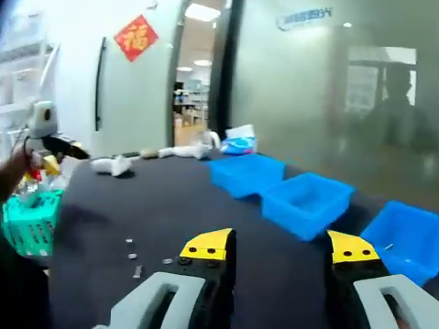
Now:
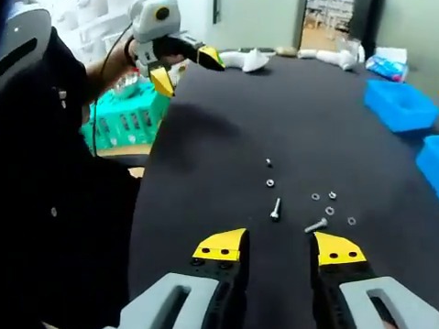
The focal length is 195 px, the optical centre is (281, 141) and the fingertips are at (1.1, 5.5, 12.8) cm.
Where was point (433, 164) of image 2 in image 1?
[278, 210]
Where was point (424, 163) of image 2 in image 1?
[269, 212]
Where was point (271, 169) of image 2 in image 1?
[134, 247]
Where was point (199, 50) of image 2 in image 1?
[71, 145]
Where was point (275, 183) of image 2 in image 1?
[137, 256]
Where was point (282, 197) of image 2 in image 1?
[143, 265]
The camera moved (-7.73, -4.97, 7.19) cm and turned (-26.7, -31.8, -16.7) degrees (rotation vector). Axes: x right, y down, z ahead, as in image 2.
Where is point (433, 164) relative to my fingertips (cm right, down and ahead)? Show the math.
Same point in image 1: (278, 210)
Lens distortion: too large to triangulate
Estimated depth: about 23.0 cm
Right of the camera: about 23.5 cm
Down from the camera: about 3.6 cm
From the fingertips = (right, down, depth) - fingertips = (23.5, 3.6, 23.0) - (1.1, 5.5, 12.8) = (22.4, -1.9, 10.2) cm
Is that point where the fingertips would close? no
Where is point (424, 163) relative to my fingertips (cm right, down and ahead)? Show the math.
Same point in image 1: (269, 212)
Lens distortion: too large to triangulate
Estimated depth: about 25.1 cm
Right of the camera: about 23.2 cm
Down from the camera: about 3.6 cm
From the fingertips = (right, down, depth) - fingertips = (23.2, 3.6, 25.1) - (1.1, 5.5, 12.8) = (22.1, -1.9, 12.3) cm
Is that point where the fingertips would close? no
